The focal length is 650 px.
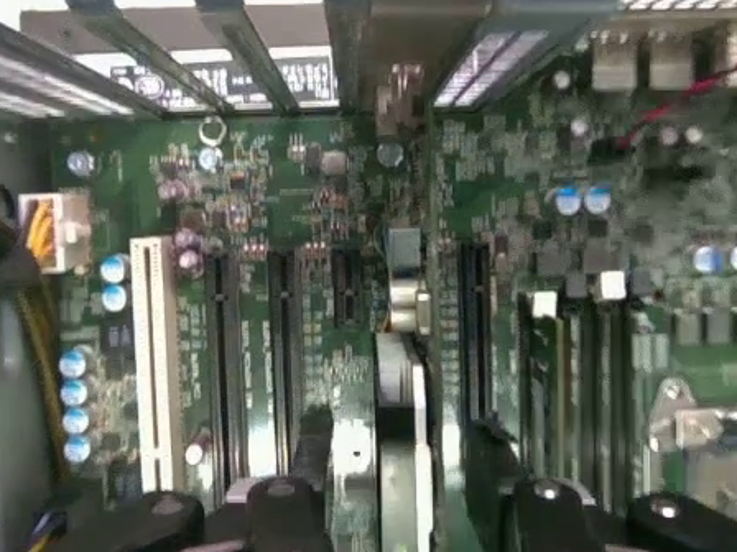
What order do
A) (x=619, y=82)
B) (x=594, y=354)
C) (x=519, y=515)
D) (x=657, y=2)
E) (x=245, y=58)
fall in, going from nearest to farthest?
(x=519, y=515), (x=245, y=58), (x=657, y=2), (x=619, y=82), (x=594, y=354)

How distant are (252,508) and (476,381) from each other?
0.397ft

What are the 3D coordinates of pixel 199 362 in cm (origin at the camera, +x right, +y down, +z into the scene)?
(-5.5, 2.8, 21.3)

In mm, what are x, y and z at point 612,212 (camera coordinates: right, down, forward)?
(80, -21, 211)

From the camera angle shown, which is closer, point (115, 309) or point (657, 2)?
point (657, 2)

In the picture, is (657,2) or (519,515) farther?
(657,2)

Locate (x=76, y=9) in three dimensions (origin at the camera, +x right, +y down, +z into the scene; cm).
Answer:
(-4.7, -4.3, 10.2)

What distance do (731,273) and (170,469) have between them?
0.633ft

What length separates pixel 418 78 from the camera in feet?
0.513

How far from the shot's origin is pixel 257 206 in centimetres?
21.0

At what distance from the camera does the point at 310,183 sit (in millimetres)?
210

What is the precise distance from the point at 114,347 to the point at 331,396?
72mm

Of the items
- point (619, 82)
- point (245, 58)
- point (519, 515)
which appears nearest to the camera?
point (519, 515)

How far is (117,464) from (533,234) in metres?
0.155

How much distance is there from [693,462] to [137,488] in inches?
7.27

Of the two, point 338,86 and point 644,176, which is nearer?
point 338,86

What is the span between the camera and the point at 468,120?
0.208m

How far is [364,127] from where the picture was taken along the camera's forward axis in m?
0.208

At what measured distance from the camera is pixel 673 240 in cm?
21.3

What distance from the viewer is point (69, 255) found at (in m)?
0.193

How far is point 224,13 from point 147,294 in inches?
4.62

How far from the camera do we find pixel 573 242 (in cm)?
21.2

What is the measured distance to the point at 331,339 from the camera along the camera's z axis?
0.214 meters
